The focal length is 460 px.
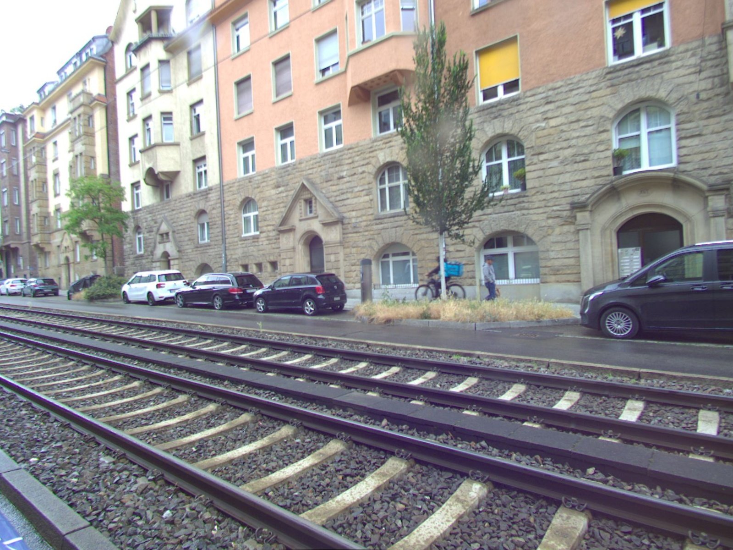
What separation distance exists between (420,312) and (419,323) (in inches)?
12.7

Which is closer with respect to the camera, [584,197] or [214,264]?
[584,197]

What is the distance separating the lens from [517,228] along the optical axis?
15707 mm

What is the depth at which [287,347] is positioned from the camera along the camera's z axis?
30.3 feet

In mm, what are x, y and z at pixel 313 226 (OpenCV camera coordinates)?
(-2524, -2230, 21333)

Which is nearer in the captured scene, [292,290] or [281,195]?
[292,290]

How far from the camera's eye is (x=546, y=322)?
11.8m

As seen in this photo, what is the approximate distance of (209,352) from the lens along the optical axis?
9.56 m

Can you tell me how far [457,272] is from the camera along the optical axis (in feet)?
51.8

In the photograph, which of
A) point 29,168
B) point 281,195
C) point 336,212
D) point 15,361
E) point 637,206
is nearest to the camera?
point 15,361

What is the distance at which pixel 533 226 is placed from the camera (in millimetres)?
15367

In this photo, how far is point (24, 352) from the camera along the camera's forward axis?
9.53 metres

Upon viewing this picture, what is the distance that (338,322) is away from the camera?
1389 cm

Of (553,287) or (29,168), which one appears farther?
(29,168)

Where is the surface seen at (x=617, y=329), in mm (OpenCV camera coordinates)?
(5155, 1084, 9775)

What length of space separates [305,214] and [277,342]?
13.1m

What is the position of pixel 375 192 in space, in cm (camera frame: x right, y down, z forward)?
(35, -340, 1942)

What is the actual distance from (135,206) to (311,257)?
60.0 feet

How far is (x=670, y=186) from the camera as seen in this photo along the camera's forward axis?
13164 mm

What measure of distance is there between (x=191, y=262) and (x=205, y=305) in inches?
391

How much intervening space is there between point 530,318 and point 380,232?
851 centimetres

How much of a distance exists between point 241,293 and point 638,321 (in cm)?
1345

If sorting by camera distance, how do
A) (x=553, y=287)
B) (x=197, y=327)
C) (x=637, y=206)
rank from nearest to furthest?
(x=197, y=327) < (x=637, y=206) < (x=553, y=287)
